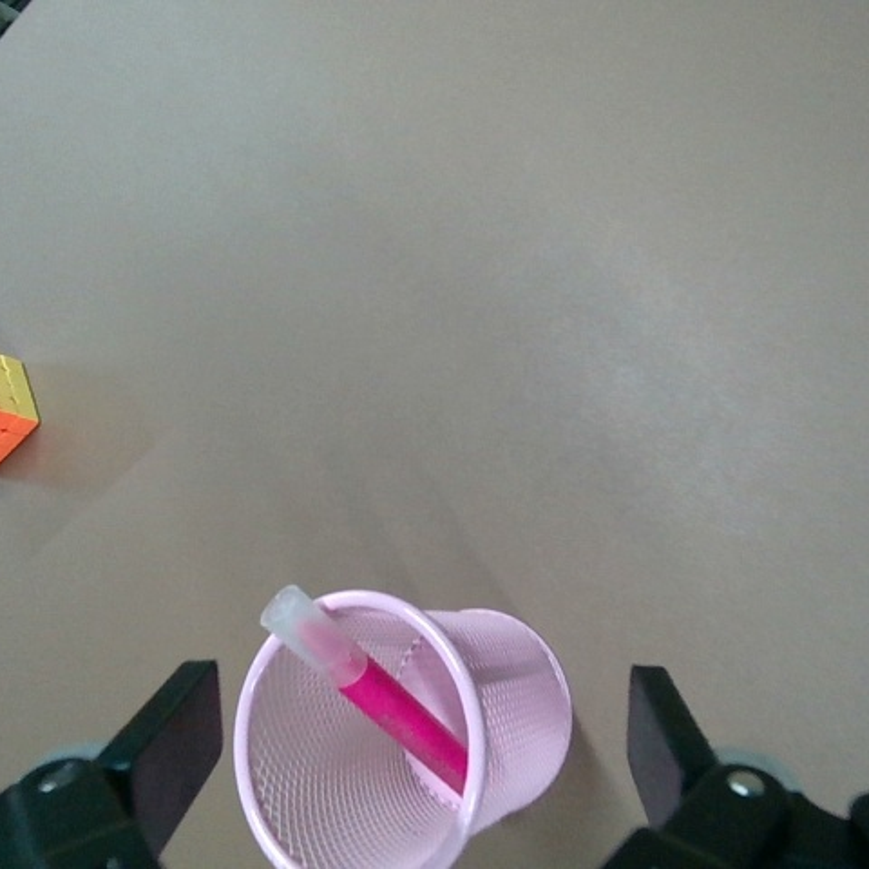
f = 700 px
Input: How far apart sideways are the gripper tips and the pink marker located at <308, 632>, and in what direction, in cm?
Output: 3.9 to the left
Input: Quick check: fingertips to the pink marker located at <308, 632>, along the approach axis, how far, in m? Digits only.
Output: 0.053
